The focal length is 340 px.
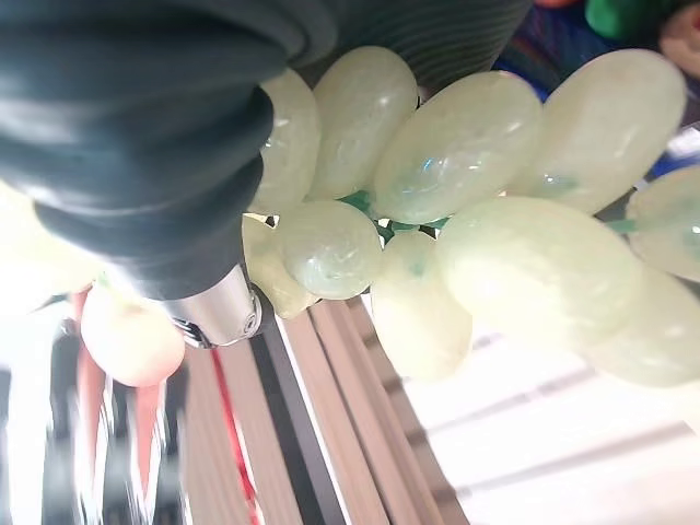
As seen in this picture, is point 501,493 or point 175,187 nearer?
point 175,187

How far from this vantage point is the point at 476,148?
2.86 inches

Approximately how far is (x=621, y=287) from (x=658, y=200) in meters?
0.027

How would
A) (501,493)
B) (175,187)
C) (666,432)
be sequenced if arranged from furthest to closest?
(501,493)
(666,432)
(175,187)

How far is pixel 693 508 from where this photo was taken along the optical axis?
12.19 inches

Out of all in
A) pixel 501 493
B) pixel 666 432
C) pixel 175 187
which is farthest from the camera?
pixel 501 493

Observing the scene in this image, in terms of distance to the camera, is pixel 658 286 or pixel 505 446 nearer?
pixel 658 286

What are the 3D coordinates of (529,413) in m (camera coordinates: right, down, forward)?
(0.239, 0.163, 0.429)

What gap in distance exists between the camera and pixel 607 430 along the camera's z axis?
0.382 m

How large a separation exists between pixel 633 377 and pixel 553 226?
32 mm

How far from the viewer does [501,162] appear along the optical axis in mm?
73

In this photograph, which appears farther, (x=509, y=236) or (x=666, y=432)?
(x=666, y=432)

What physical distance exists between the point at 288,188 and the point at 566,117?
2.50 inches

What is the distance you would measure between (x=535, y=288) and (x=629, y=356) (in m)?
0.020

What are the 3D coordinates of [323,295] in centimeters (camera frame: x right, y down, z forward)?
(-0.3, 0.4, 9.5)

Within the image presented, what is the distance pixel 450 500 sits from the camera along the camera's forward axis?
0.484 m

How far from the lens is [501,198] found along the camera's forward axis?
0.076 m

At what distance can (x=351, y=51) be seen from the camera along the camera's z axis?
7.7 centimetres

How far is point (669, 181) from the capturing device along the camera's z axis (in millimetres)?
76

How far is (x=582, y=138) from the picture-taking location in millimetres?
74

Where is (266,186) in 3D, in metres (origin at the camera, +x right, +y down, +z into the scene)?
(-0.016, -0.023, 0.084)

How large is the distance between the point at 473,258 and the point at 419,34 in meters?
0.056
